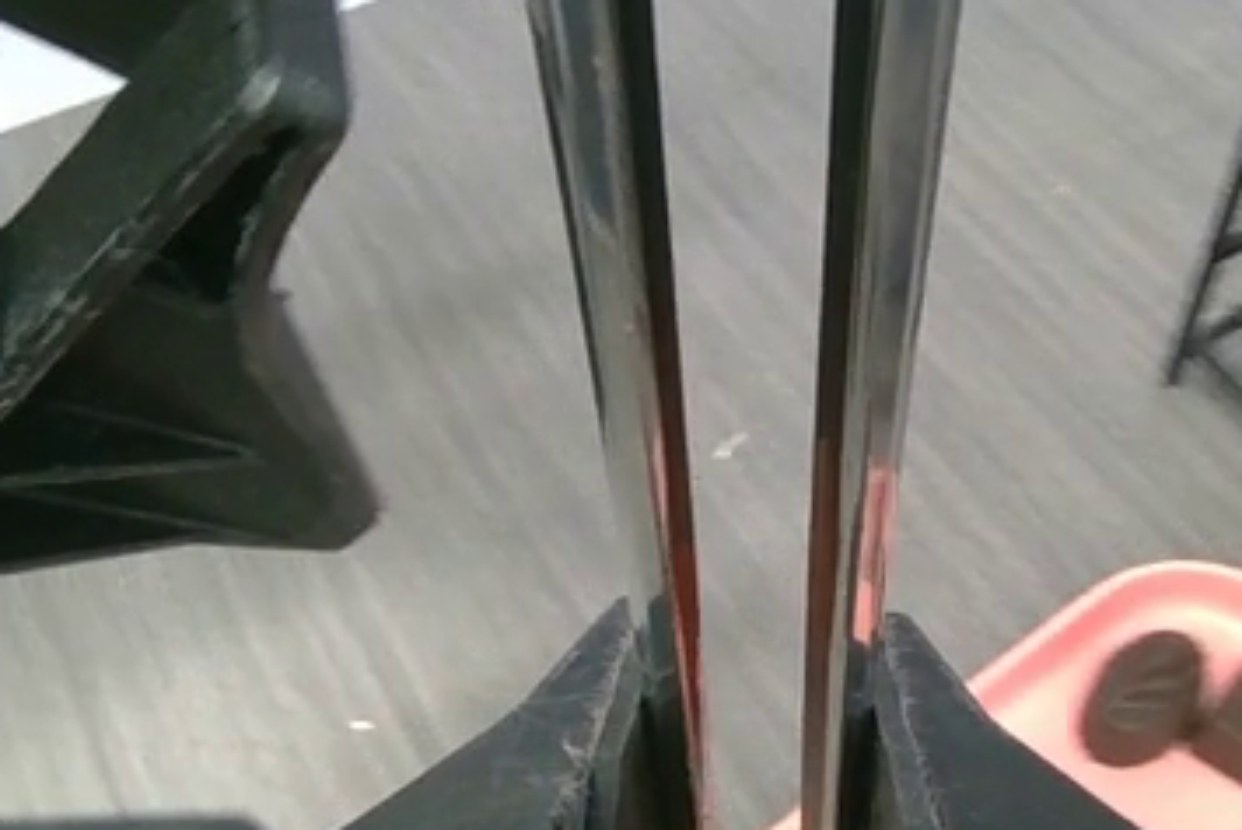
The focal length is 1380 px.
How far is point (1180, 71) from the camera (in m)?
0.46
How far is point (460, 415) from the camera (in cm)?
38.0
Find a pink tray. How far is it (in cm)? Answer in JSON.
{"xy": [1226, 607], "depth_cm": 33.2}
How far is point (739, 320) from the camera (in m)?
0.40
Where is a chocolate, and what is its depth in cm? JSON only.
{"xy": [1142, 709], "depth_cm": 30.8}
